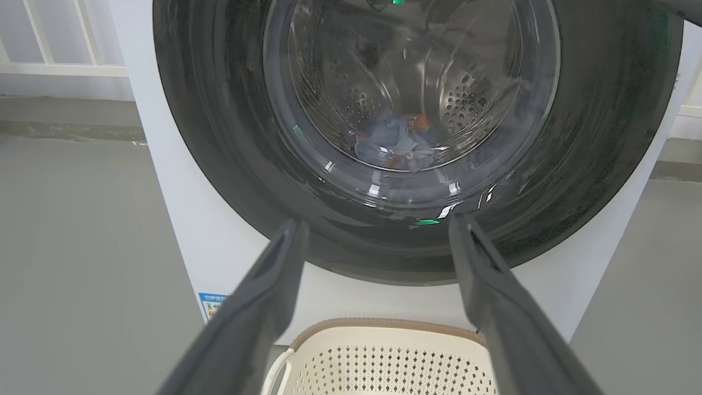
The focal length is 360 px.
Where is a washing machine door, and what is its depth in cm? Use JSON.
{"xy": [216, 91], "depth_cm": 34.0}
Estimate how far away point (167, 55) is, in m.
0.312
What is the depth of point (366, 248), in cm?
41.4
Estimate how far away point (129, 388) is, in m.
0.518
